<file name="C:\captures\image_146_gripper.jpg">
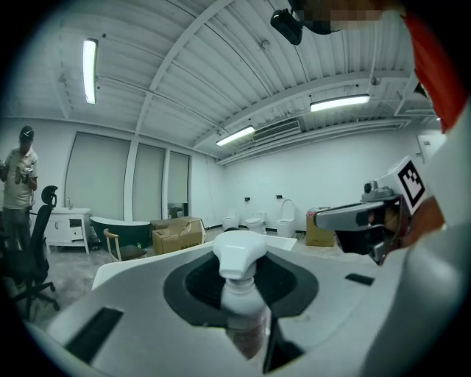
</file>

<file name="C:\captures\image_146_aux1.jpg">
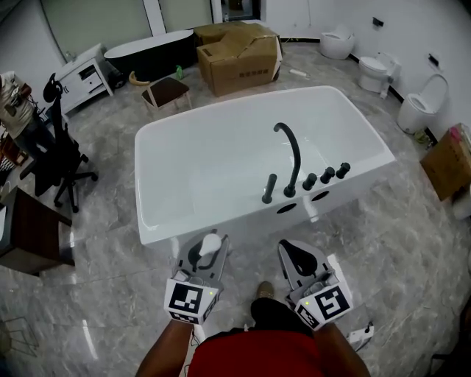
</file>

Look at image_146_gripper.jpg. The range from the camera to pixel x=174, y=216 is 3.04 m.
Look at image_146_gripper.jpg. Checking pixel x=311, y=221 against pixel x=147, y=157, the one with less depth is pixel x=311, y=221.
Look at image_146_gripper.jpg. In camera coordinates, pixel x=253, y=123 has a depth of 2.55 m.
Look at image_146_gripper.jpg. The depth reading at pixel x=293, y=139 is 2.59 m.
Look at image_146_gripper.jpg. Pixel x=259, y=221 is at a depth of 3.00 m.
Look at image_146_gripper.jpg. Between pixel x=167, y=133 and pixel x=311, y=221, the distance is 4.20 m.
